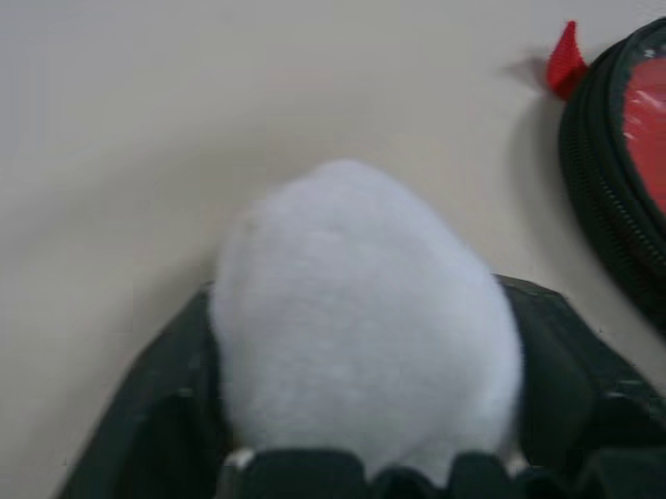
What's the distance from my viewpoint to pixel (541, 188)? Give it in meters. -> 0.132 m
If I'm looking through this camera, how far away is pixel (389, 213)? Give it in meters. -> 0.070 m
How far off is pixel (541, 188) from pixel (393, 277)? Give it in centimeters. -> 9.3 cm
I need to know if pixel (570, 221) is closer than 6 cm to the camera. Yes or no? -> No
